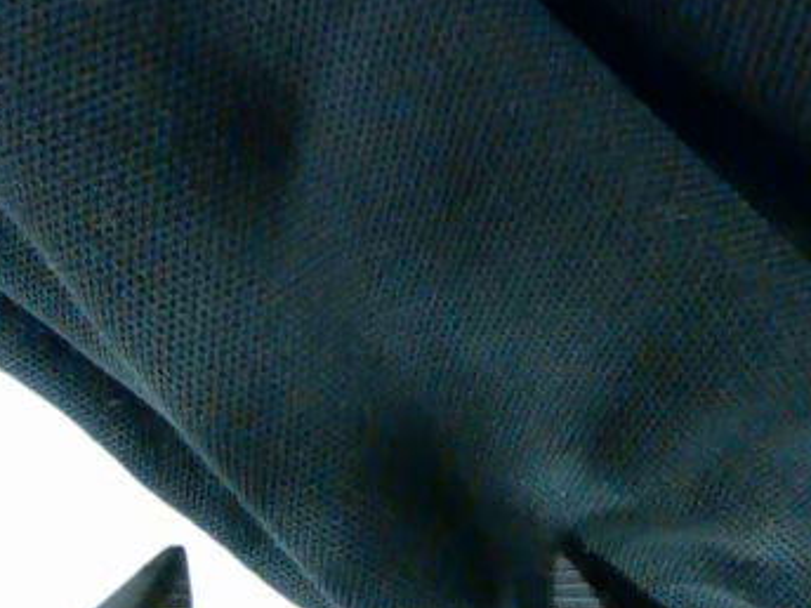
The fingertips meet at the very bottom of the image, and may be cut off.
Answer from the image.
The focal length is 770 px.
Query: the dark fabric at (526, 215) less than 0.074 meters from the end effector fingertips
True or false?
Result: true
